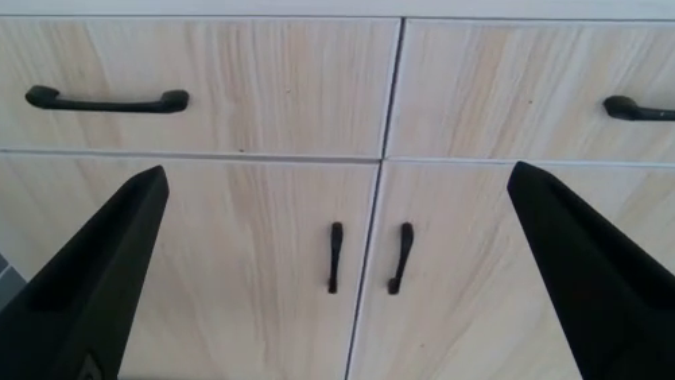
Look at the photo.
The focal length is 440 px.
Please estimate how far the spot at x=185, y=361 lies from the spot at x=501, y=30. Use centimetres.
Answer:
84.5
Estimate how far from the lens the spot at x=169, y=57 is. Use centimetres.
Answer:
31.8
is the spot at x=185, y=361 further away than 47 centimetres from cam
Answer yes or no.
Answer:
Yes
